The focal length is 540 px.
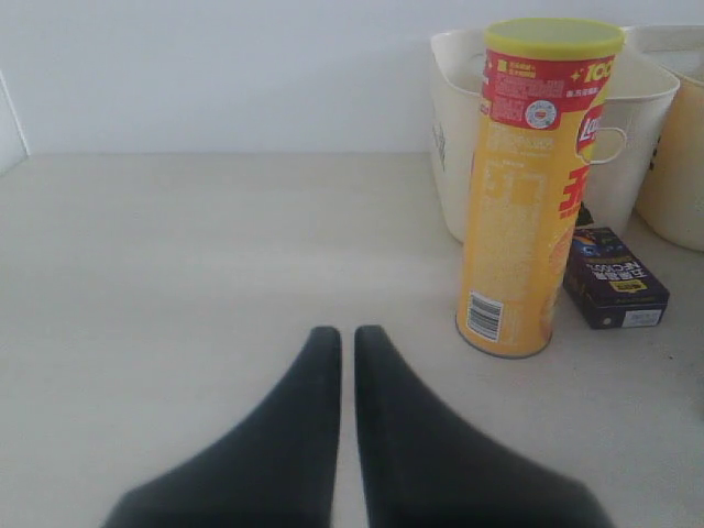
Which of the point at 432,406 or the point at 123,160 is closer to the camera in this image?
the point at 432,406

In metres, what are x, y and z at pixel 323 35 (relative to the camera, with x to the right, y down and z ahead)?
(-0.029, -0.227, 0.605)

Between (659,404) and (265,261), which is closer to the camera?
(659,404)

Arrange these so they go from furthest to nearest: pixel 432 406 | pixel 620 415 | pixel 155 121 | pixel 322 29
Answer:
pixel 155 121, pixel 322 29, pixel 620 415, pixel 432 406

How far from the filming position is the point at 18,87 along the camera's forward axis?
2.137 ft

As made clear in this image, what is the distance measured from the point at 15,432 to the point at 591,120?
1.229 ft

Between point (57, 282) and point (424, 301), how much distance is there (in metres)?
0.306

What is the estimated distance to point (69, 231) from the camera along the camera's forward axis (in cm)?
53.1

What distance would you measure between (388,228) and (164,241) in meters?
0.212

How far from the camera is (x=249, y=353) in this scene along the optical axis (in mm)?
378

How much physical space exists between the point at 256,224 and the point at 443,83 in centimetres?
22.1

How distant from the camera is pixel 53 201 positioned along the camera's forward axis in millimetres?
586

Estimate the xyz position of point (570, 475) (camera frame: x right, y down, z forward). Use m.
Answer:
(0.118, 0.126, 0.292)

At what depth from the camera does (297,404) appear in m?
0.082

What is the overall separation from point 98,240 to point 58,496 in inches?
10.84

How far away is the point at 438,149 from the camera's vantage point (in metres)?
0.534

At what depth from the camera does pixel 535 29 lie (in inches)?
11.51

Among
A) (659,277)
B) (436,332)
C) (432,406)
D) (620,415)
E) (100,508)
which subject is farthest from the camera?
(659,277)

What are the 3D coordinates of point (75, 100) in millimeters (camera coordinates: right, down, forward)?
(-330, -167, 657)

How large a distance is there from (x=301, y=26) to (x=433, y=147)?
201 mm

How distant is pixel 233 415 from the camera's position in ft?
1.095

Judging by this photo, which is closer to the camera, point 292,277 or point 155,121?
point 292,277

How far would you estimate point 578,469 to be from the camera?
296mm
